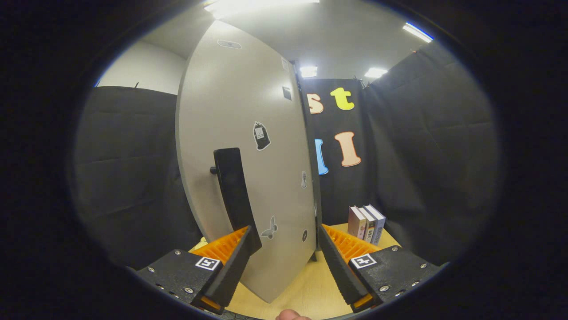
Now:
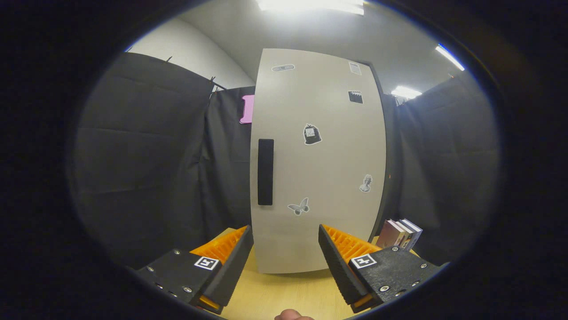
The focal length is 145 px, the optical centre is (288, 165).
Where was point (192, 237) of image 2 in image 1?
[192, 240]
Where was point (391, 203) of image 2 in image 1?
[368, 189]
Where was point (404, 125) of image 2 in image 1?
[371, 107]
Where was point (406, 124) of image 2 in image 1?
[373, 106]
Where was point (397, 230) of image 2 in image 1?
[357, 218]
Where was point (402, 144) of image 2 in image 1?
[371, 128]
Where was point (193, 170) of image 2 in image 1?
[179, 180]
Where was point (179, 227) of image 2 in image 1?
[178, 233]
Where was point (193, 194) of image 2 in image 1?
[184, 202]
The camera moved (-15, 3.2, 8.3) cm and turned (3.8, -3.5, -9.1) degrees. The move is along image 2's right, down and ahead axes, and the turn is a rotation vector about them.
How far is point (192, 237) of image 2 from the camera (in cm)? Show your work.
In image 1: (192, 240)
Lens distortion: too large to triangulate
Estimated depth ≈ 81.1 cm
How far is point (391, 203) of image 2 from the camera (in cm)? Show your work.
In image 1: (368, 189)
Lens distortion: too large to triangulate
Estimated depth ≈ 90.0 cm
